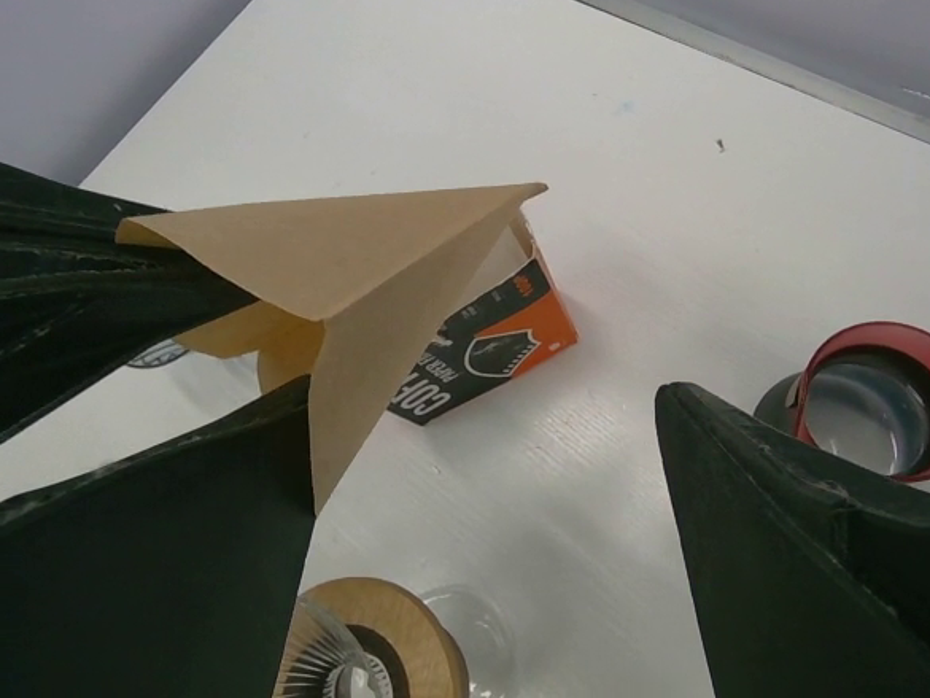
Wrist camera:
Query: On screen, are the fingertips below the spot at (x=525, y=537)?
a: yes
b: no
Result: b
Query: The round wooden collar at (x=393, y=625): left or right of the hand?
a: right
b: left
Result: b
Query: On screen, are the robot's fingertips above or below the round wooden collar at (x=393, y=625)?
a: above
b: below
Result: a
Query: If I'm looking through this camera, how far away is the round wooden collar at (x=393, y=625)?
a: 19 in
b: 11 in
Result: b
